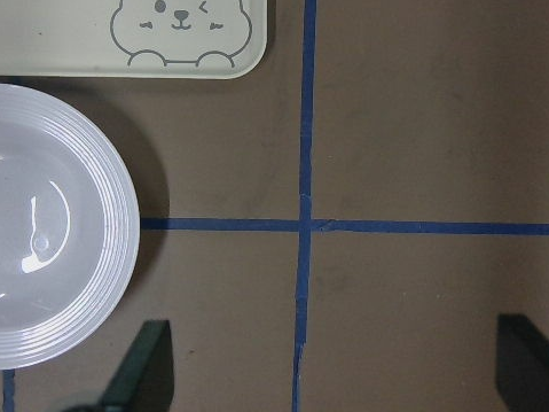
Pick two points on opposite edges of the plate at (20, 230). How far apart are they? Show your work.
True size ≈ 21.9 cm
Edges: (30, 90), (30, 365)
Apparent size = 365 - 90 = 275 px
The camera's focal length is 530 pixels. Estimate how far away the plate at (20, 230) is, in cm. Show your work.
Depth = focal length * true size / apparent size = 530 * 21.9 / 275 = 42.2 cm
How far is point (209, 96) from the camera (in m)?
0.45
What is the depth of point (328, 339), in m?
0.47
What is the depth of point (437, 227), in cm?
46.6
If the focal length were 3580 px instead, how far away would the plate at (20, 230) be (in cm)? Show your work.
Depth = focal length * true size / apparent size = 3580 * 21.9 / 275 = 285.1 cm
